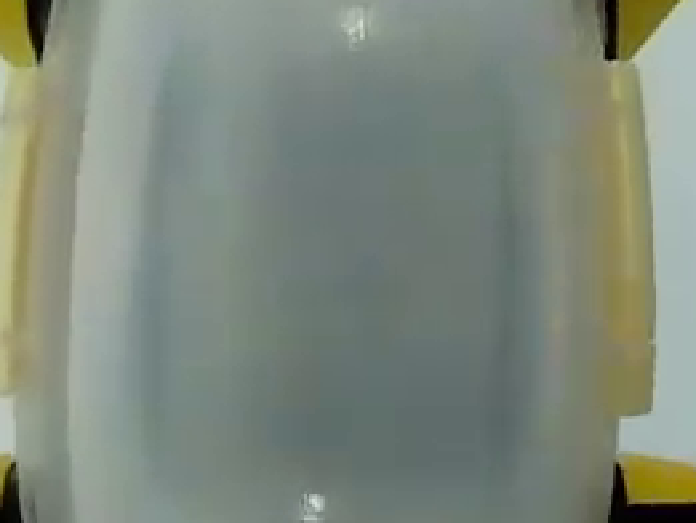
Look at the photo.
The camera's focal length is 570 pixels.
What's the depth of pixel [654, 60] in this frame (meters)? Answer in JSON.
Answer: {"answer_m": 0.165}
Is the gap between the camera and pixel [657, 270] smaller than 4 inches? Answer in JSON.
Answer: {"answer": false}
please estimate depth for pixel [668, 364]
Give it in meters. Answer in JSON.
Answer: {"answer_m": 0.160}
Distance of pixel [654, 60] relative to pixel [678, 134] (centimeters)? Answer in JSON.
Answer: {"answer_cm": 2.7}
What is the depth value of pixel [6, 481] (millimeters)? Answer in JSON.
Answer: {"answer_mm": 84}
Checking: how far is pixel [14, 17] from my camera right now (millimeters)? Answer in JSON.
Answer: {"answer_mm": 87}
